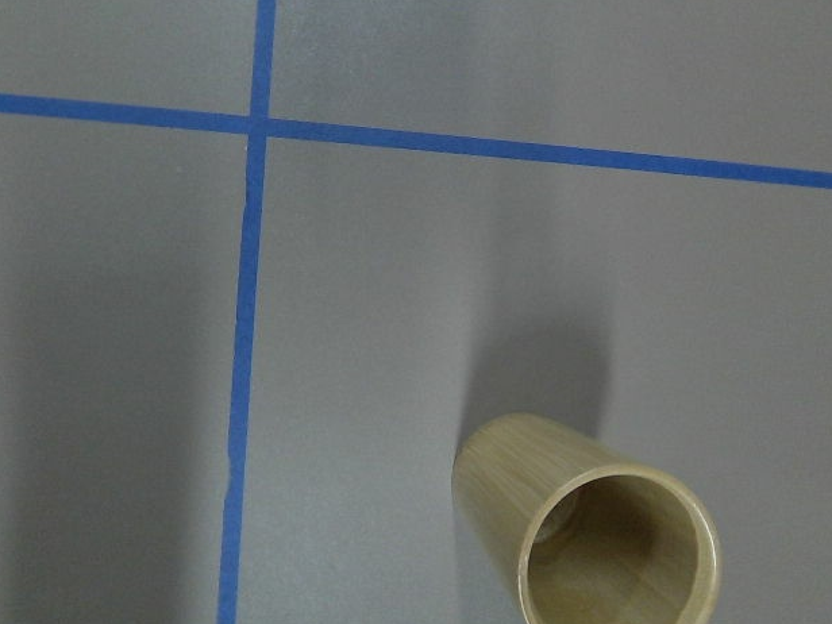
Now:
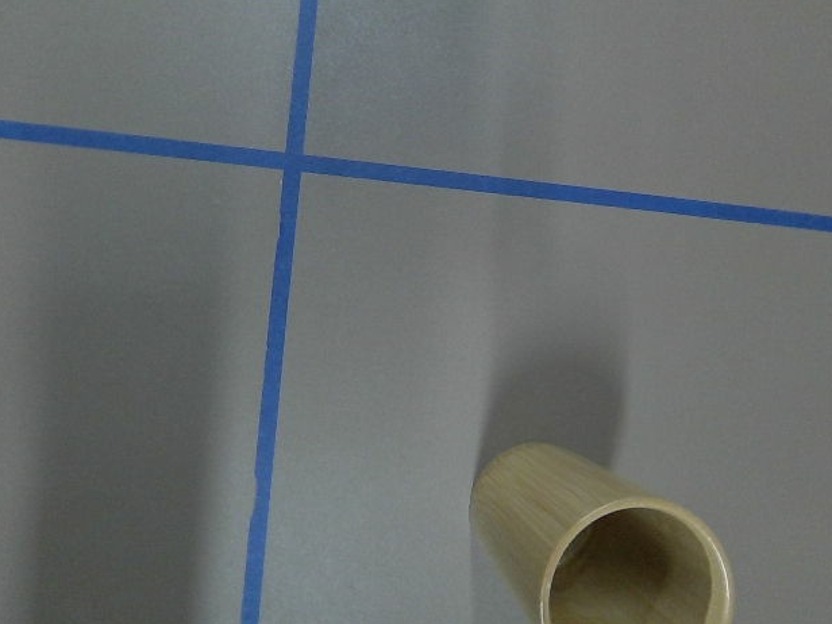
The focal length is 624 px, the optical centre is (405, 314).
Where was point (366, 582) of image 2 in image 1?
[347, 561]
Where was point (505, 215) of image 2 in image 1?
[483, 178]
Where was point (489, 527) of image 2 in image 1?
[470, 501]
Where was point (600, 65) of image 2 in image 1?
[579, 17]
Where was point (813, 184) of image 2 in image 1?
[804, 139]
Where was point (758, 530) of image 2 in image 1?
[749, 497]
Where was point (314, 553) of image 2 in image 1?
[291, 532]
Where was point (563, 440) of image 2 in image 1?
[548, 411]
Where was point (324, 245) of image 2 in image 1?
[294, 213]
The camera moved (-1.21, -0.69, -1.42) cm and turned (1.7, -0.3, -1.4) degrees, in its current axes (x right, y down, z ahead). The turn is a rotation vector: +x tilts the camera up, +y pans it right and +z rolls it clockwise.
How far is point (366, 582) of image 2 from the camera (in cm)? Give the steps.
In image 1: (347, 561)
Lens distortion: small
With the camera's turn undone = (347, 561) rotated by (-1.7, 0.3, 1.4) degrees = (343, 581)
Disparity in x = 343 − 366 = -23 px
Pixels from centre = 343 − 405 = -62 px
Depth = (focal length × move right − pixels from centre × move ahead) / disparity = (624 × (-1.21) − (-62) × (-1.42)) / (-23) = (-755.04 − 88.04) / (-23) = -843.08 / (-23) = 36.7 cm
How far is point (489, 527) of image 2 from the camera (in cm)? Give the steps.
In image 1: (470, 501)
Lens distortion: small
With the camera's turn undone = (470, 501) rotated by (-1.7, 0.3, 1.4) degrees = (469, 523)
Disparity in x = 469 − 489 = -20 px
Pixels from centre = 469 − 405 = 64 px
Depth = (focal length × move right − pixels from centre × move ahead) / disparity = (624 × (-1.21) − 64 × (-1.42)) / (-20) = (-755.04 − (-90.88)) / (-20) = -664.16 / (-20) = 33.2 cm
